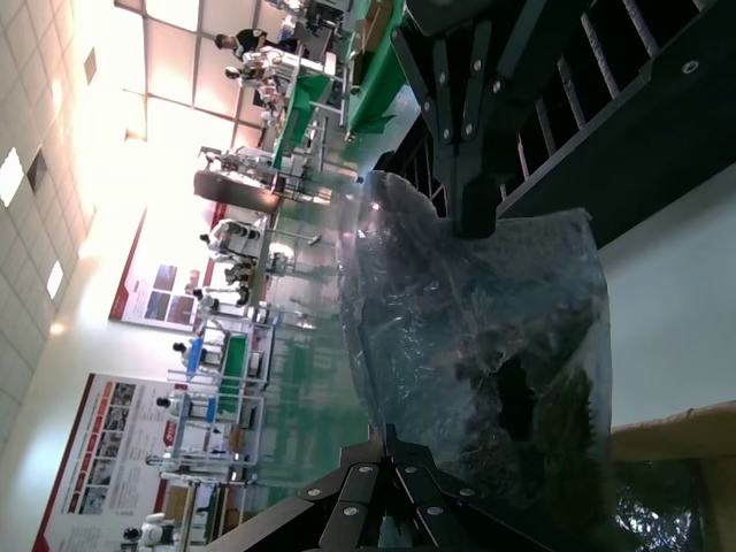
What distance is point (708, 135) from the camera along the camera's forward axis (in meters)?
0.375

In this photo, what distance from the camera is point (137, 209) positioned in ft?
26.715

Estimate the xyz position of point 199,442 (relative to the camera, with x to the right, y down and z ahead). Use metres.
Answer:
(-2.449, 2.492, 6.642)

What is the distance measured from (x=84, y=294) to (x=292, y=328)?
3.944 meters

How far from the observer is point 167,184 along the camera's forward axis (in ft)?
27.710

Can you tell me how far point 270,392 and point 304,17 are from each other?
16.446 feet

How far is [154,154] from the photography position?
849.3 cm

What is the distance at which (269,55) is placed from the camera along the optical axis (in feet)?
17.744

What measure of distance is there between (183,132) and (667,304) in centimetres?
920.0

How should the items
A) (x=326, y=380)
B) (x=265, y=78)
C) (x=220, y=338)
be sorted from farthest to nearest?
(x=220, y=338) > (x=265, y=78) > (x=326, y=380)

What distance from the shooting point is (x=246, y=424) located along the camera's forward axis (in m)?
6.637

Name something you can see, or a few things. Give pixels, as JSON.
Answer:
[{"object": "bag", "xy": [483, 312]}]

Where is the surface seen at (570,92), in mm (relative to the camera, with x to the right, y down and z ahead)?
(200, -176, 436)

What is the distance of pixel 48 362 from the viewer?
22.374ft

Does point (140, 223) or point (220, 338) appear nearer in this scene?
point (220, 338)

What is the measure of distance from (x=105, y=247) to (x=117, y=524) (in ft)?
14.378

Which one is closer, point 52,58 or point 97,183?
point 52,58

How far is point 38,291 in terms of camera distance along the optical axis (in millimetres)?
6321
